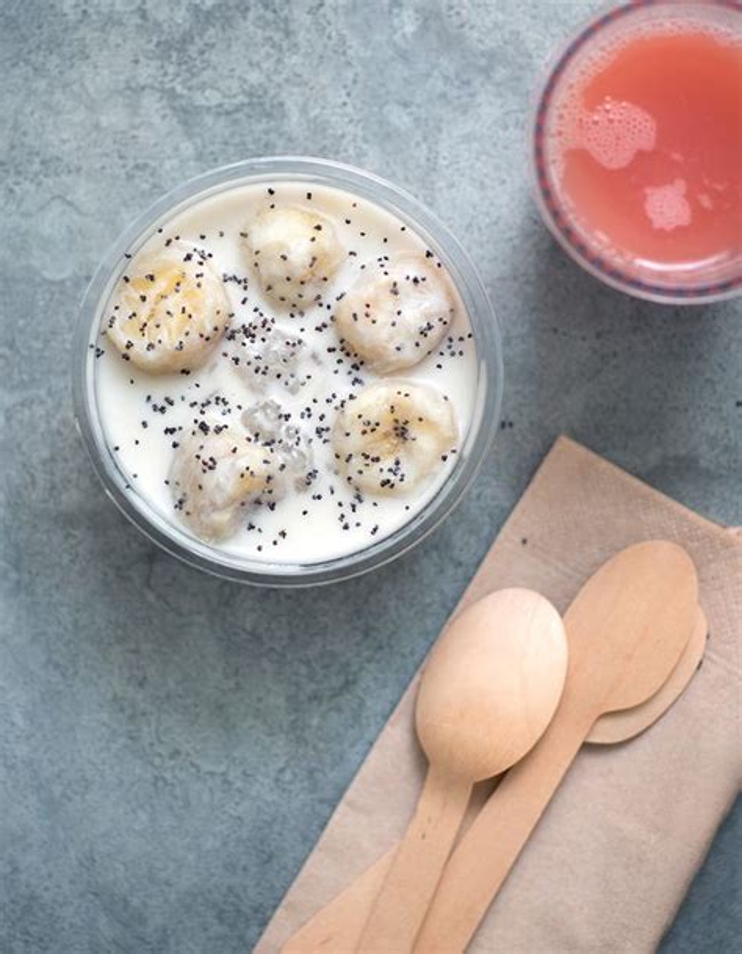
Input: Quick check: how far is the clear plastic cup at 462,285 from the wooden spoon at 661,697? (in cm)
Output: ~10.6 centimetres.
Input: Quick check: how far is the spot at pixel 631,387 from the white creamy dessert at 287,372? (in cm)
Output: ~8.5 centimetres.
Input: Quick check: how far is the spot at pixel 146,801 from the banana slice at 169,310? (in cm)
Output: ~12.1 centimetres.
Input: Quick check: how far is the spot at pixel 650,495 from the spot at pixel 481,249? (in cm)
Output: ~7.0 centimetres.
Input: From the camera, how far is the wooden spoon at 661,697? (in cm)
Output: ~45.3 centimetres.
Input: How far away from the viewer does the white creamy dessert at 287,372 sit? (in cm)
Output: ~43.2 centimetres.
